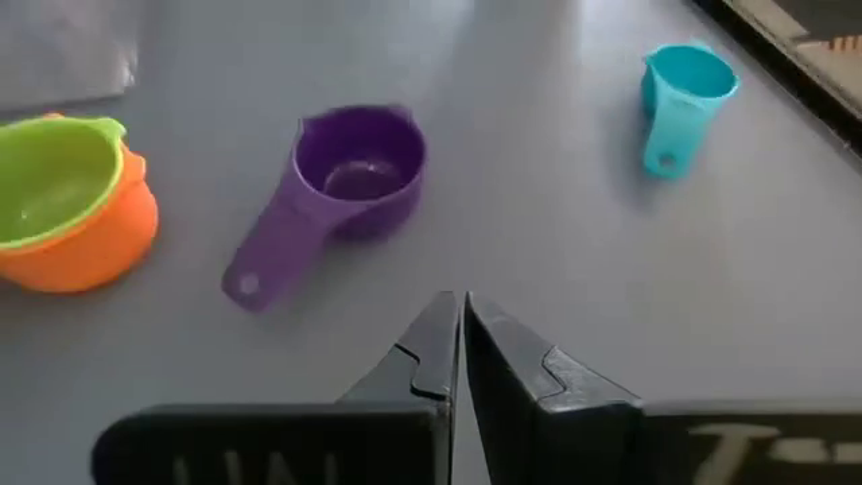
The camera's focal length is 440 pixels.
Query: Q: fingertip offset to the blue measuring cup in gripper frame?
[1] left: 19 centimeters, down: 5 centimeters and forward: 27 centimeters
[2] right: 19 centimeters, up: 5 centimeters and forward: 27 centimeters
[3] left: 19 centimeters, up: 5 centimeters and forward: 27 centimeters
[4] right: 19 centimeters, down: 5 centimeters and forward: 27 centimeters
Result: 2
